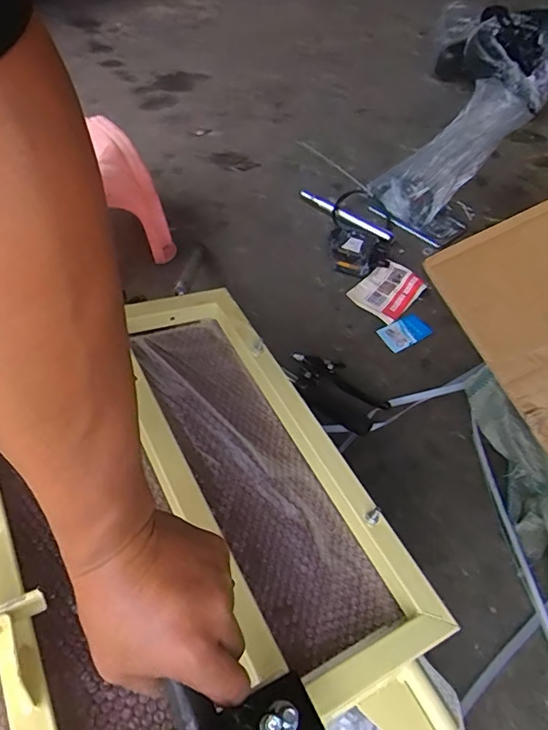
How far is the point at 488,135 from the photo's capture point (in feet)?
3.52

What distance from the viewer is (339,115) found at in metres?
1.40

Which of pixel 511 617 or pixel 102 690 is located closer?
pixel 102 690

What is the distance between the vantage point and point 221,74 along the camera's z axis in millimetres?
1632

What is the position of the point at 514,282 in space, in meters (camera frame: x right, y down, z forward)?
(0.223, -0.077, 0.485)

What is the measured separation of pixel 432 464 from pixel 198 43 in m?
1.74

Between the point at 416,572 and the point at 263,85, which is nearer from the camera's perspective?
the point at 416,572

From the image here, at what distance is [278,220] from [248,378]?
608mm

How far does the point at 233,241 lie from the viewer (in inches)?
42.76

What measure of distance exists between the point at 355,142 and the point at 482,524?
0.99 metres

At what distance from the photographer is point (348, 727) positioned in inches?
20.63

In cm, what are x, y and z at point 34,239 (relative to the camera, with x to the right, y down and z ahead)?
(-7.3, -3.8, 16.0)

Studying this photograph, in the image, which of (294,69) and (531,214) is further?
(294,69)

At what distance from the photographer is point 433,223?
1.10 m

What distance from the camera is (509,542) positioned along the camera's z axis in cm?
69.8

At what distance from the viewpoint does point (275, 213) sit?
1.13 metres

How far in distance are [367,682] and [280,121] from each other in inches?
50.75

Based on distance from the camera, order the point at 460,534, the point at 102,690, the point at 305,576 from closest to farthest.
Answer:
the point at 102,690, the point at 305,576, the point at 460,534

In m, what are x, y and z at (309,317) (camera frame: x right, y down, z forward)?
(0.065, -0.088, 0.961)

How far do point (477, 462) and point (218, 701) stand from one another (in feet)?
1.97

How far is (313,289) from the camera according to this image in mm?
982

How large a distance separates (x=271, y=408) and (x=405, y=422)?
310mm

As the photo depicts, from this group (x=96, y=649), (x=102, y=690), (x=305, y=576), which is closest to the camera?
(x=96, y=649)
